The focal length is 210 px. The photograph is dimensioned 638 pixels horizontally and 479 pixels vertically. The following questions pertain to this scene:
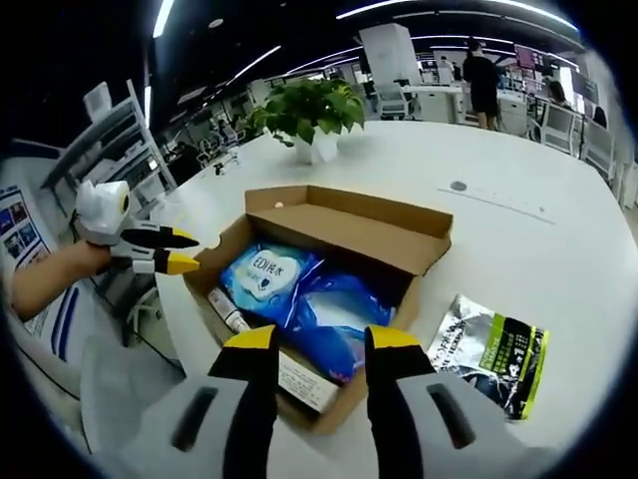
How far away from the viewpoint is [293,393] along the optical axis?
0.137m

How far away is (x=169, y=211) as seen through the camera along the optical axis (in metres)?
0.905

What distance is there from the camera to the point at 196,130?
4.902 meters

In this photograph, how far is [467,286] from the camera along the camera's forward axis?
0.220 m

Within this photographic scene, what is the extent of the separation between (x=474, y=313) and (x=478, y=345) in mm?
42

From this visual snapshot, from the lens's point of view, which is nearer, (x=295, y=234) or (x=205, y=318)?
(x=295, y=234)

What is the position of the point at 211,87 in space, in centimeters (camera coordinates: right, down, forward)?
(-323.5, -444.9, 450.3)

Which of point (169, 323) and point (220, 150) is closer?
point (169, 323)

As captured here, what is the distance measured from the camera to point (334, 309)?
0.204 meters

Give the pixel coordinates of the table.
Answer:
(518, 239)

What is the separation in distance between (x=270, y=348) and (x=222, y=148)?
6.014 metres

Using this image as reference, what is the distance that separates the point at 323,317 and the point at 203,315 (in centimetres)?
24.5

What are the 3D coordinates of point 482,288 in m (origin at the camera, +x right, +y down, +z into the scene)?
(0.213, 0.069, 0.207)

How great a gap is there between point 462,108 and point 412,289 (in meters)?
3.139

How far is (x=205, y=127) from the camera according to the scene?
500.1 centimetres

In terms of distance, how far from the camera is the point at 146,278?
1.623 metres

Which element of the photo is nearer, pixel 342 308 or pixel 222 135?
pixel 342 308

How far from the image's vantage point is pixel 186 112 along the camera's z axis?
14.812 ft
